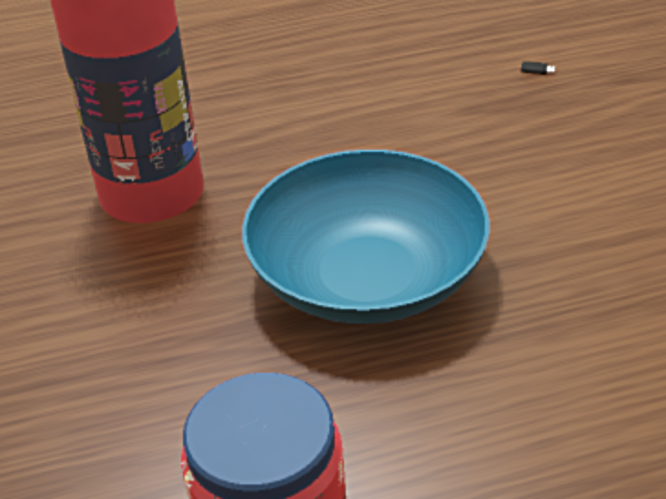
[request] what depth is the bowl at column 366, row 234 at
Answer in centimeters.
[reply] Roughly 89.9cm.
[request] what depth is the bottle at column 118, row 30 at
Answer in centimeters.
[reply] Roughly 81.6cm.
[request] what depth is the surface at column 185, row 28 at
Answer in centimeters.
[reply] Roughly 116.0cm.
